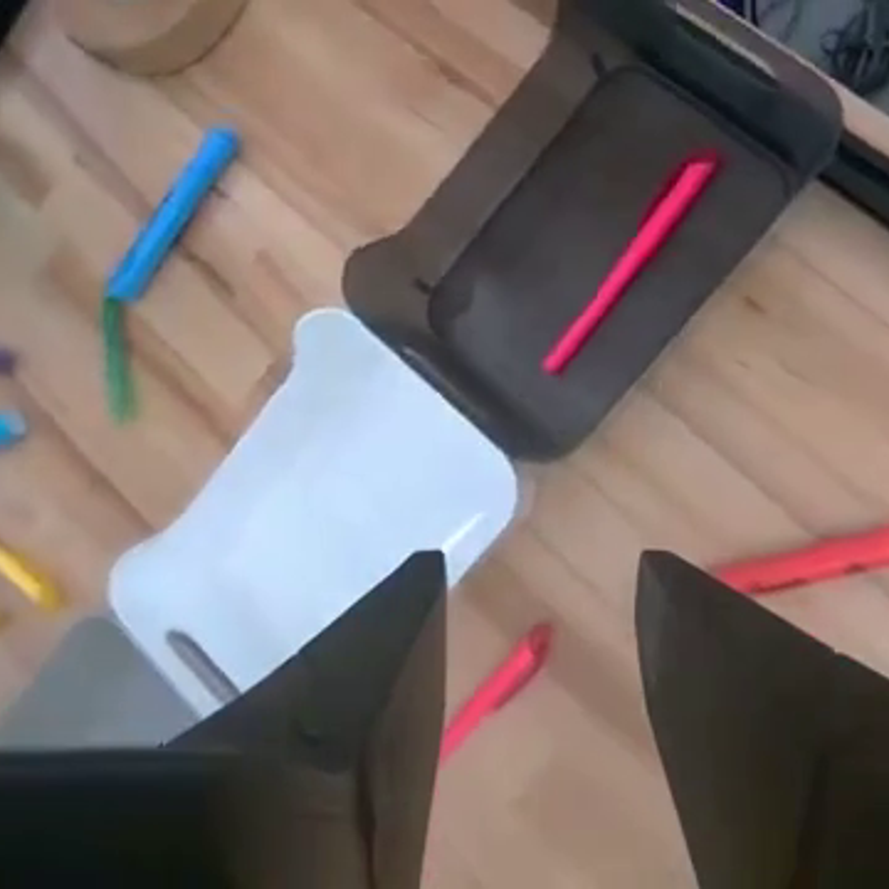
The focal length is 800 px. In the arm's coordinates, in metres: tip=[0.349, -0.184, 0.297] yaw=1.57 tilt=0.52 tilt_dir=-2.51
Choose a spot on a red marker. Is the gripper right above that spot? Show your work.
Red marker: at (672, 206)
Spot straight below the gripper: (691, 520)
Gap right in the picture ≈ -0.007 m
Gap up in the picture ≈ 0.155 m
Picture right, in the arm's axes = (cos(yaw), sin(yaw)) = (cos(1.57), sin(1.57)) = (0.001, 1.000)
Picture up, in the arm's axes = (-sin(yaw), cos(yaw)) = (-1.000, 0.001)
Move = gap right · picture right + gap up · picture up = -0.007 · (0.001, 1.000) + 0.155 · (-1.000, 0.001) = (-0.155, -0.007) m
Target = tip + move = (0.349, -0.184) + (-0.155, -0.007) = (0.194, -0.191) m
Distance to move = √((-0.155)² + (-0.007)²) = 0.155 m
Lined up (within 0.02 m)? 0.155 ≥ 0.02, so no
